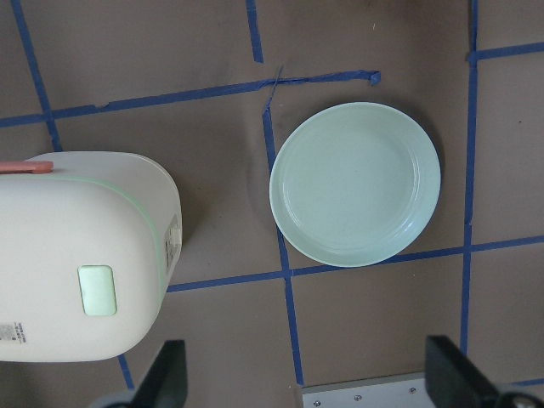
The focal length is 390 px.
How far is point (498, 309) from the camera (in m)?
0.544
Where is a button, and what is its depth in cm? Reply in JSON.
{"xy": [97, 286], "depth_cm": 30.7}
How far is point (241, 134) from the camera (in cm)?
45.7
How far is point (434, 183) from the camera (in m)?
0.462
